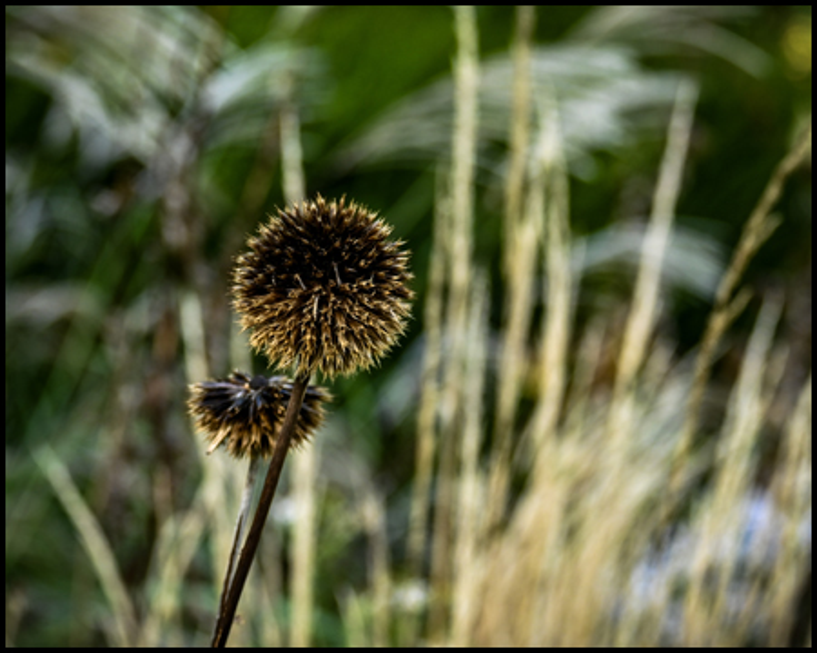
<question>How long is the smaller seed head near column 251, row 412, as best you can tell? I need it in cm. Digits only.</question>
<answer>3.1</answer>
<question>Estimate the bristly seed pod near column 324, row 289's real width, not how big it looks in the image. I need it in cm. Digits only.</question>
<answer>4.0</answer>
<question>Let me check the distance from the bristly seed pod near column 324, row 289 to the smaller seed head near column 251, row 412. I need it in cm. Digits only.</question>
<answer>3.2</answer>
